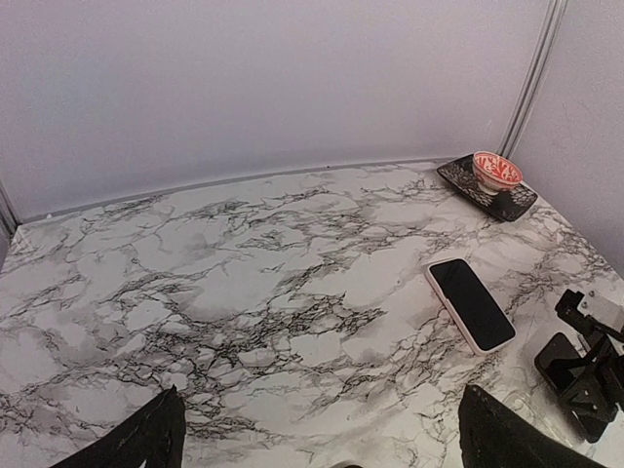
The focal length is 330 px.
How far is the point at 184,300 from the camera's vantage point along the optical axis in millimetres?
373

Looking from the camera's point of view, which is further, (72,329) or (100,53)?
(100,53)

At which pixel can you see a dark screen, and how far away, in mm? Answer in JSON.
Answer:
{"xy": [470, 305], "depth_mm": 397}

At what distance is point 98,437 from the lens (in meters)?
0.236

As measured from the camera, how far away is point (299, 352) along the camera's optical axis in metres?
0.344

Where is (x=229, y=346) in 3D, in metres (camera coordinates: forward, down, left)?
(0.339, 0.116, 0.097)

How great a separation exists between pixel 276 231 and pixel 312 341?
0.609ft

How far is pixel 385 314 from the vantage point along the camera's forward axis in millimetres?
392

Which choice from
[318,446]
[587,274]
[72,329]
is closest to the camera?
[318,446]

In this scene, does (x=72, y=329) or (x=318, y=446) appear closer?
(x=318, y=446)

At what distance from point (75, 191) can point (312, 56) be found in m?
0.479

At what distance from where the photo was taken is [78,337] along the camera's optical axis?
0.309 m

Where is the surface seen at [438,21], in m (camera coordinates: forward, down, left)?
(0.508, -0.420, -0.231)

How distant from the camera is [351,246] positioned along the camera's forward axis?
0.473 m

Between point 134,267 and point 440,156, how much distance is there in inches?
27.48

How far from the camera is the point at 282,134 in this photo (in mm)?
573

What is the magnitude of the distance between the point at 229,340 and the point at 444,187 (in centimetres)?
50.1

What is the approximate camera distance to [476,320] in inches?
14.96
